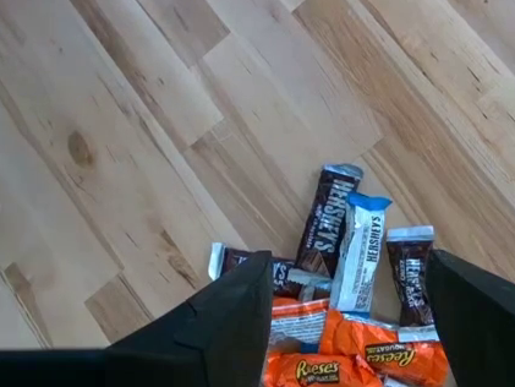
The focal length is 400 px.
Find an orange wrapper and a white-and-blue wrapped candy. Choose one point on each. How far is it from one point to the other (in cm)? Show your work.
Orange wrapper: at (316, 376), depth ≈ 25.3 cm
White-and-blue wrapped candy: at (361, 254), depth ≈ 26.4 cm
Gap in the image plane ≈ 8.2 cm
Depth gap = 26.4 - 25.3 = 1.1 cm
Straight-line distance = √(gap in the image plane² + depth gap²) = √(8.2² + 1.1²) = 8.3 cm
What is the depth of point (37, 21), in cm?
33.1
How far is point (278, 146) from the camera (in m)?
0.295
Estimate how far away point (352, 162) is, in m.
0.286
